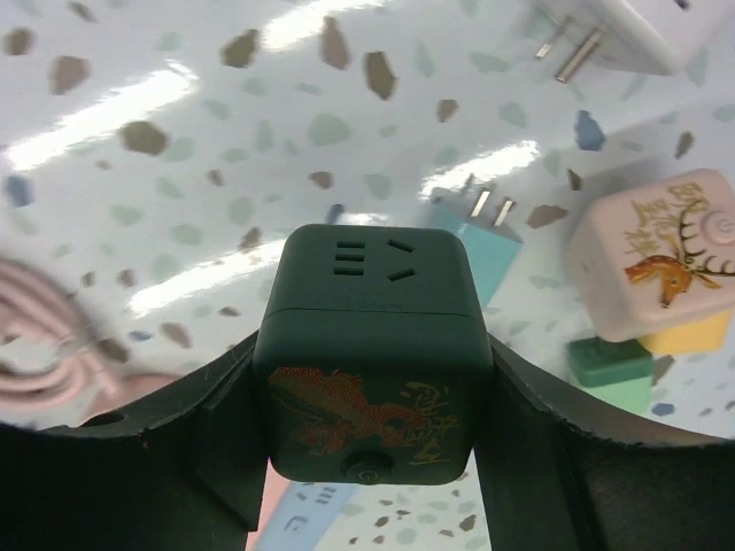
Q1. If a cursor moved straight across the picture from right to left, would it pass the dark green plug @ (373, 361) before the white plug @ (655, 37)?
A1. No

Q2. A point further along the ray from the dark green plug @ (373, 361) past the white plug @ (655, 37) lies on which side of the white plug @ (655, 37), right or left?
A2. Right

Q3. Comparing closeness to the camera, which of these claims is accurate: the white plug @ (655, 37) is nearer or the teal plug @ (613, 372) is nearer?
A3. The white plug is nearer

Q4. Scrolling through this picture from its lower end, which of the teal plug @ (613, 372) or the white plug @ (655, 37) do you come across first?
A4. The teal plug

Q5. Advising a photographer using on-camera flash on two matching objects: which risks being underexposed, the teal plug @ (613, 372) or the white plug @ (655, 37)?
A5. The teal plug

